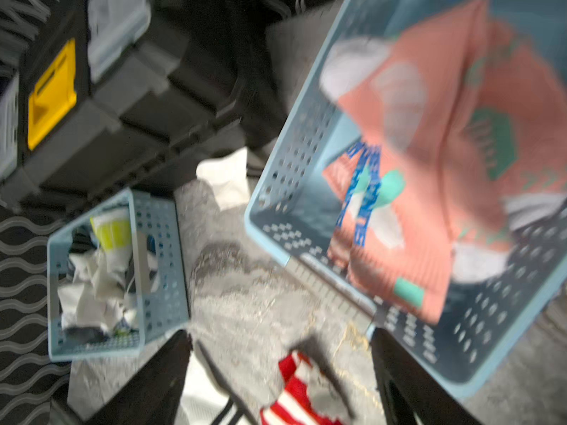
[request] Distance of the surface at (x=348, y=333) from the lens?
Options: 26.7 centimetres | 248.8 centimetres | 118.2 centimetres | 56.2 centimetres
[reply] 26.7 centimetres
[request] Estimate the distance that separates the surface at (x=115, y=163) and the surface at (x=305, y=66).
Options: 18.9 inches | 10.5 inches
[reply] 10.5 inches
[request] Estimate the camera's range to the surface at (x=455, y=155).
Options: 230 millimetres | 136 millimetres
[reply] 136 millimetres
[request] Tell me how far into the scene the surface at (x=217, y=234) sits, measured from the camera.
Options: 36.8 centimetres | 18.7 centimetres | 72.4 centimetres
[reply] 36.8 centimetres
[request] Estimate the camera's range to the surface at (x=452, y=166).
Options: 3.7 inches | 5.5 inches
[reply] 5.5 inches
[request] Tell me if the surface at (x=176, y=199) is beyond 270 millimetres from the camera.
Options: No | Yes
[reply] Yes
